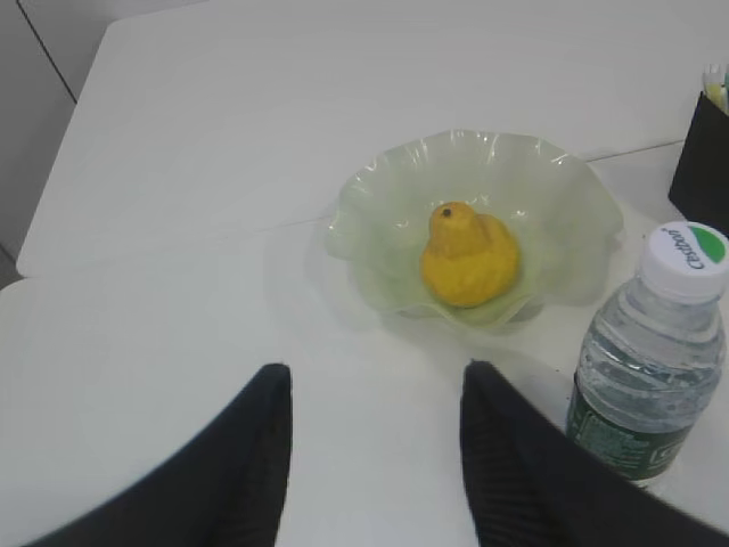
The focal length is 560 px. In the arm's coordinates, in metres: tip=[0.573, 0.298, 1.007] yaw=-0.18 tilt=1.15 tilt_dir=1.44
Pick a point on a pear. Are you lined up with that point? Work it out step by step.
Pear: at (468, 255)
Going straight down, the gripper lands: below the image
Error right in the image ≈ 0.049 m
Error up in the image ≈ 0.217 m
Image right, in the arm's axes = (cos(yaw), sin(yaw)) = (cos(-0.18), sin(-0.18)) = (0.984, -0.179)
Image up, in the arm's axes = (-sin(yaw), cos(yaw)) = (0.179, 0.984)
Move = error right × image right + error up × image up = 0.049 × (0.984, -0.179) + 0.217 × (0.179, 0.984) = (0.087, 0.205) m
Goal = tip + move = (0.573, 0.298) + (0.087, 0.205) = (0.660, 0.503) m
Length of the move = √(0.087² + 0.205²) = 0.223 m
Lined up (within 0.02 m)? 0.223 ≥ 0.02, so no
